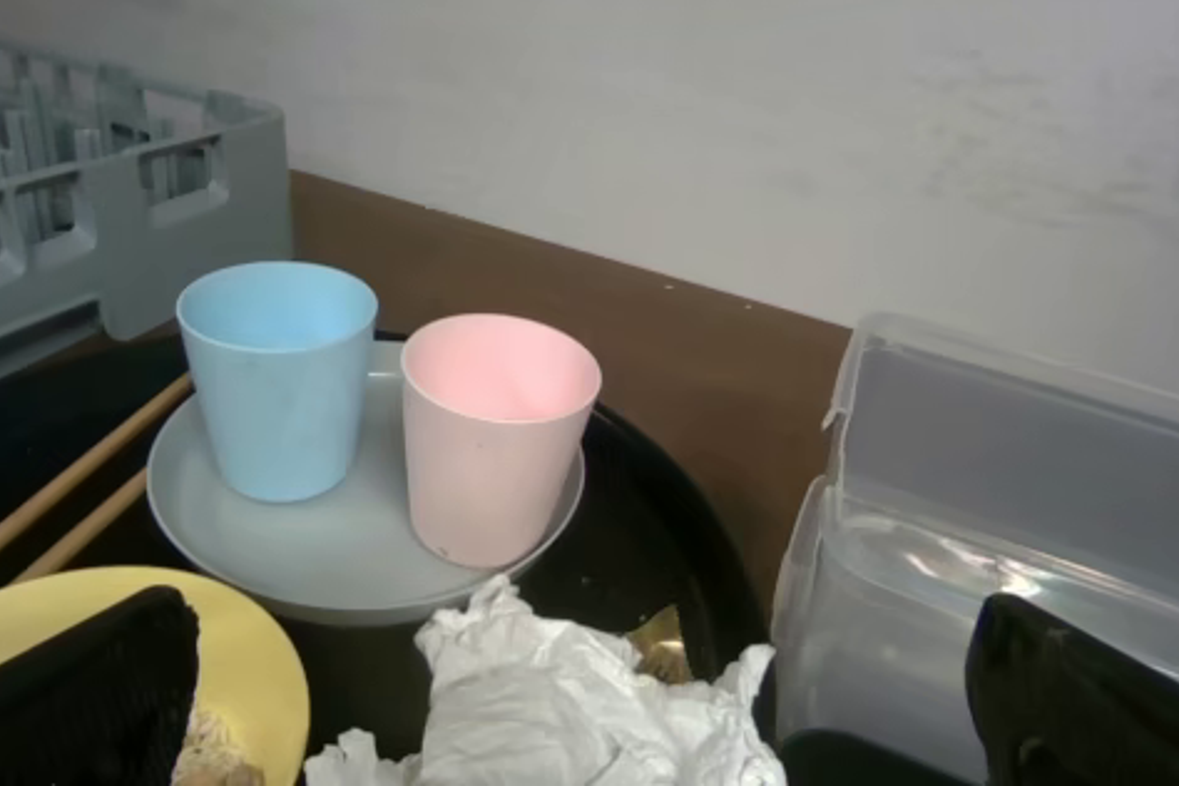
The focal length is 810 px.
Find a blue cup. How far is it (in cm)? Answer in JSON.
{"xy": [277, 314], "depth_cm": 35.3}
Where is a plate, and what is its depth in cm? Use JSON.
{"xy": [322, 553], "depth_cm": 32.9}
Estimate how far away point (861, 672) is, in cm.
27.3
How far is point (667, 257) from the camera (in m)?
0.643
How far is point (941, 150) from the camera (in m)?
0.540
